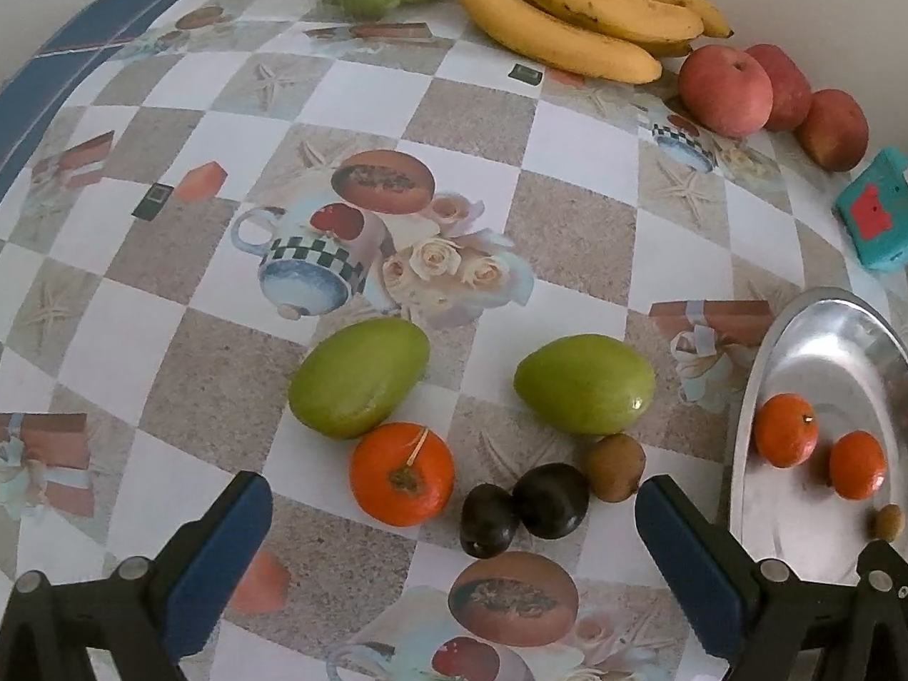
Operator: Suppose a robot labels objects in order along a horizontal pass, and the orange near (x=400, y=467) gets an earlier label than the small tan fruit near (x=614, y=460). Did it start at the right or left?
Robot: Left
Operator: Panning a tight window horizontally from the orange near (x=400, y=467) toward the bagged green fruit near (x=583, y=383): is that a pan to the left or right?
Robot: Right
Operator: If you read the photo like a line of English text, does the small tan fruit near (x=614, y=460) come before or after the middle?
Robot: After
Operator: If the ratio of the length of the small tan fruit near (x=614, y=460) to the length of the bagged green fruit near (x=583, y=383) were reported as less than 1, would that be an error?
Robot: No
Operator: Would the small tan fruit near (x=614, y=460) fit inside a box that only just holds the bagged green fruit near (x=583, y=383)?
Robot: Yes
